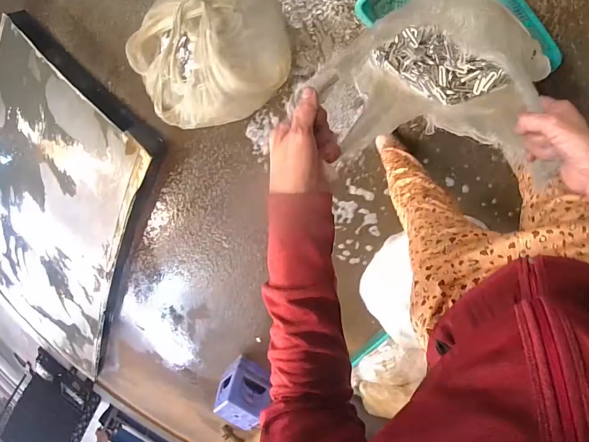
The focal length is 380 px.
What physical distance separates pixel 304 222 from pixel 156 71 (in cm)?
109.3

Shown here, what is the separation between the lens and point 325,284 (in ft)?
1.15

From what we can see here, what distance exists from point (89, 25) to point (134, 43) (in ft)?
1.65

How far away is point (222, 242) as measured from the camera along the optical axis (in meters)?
1.56

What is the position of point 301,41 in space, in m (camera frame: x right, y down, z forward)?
(-0.009, -0.553, 1.099)

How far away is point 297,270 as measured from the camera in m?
0.33

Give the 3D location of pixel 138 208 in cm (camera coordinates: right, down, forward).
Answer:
(-73.2, -6.6, 165.6)

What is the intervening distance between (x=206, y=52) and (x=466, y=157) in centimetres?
86.3

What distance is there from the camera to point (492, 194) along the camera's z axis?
1.12m

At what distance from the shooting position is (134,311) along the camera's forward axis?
83.43 inches

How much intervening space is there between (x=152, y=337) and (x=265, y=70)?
174.1cm

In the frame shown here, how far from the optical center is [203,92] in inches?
44.90

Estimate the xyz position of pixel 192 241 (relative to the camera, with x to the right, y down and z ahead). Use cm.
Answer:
(-45.2, 8.2, 162.2)

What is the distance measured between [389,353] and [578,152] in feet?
4.17

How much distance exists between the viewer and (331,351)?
0.35 m

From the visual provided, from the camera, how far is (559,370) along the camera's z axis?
0.16m

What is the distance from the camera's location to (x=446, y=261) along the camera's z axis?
538mm
